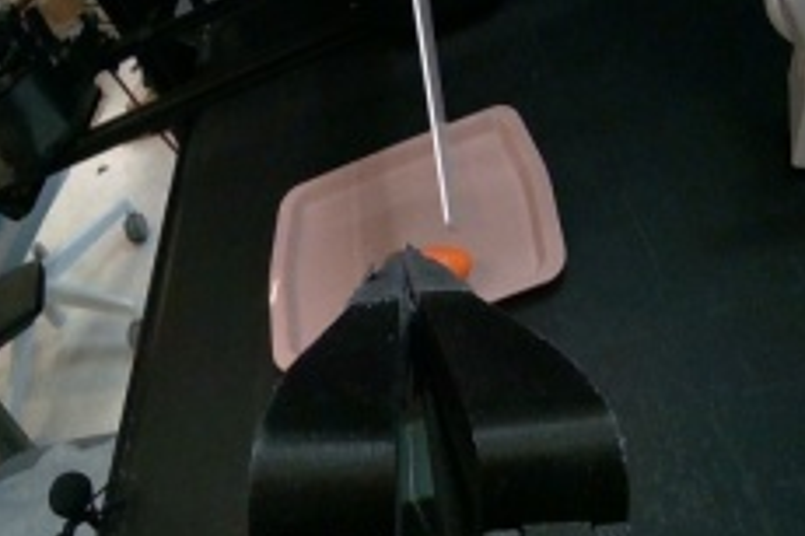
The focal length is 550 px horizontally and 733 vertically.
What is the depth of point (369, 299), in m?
0.113
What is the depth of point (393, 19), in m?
0.606
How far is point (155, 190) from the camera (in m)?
2.102
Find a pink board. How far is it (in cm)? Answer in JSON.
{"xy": [341, 225], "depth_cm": 48.0}
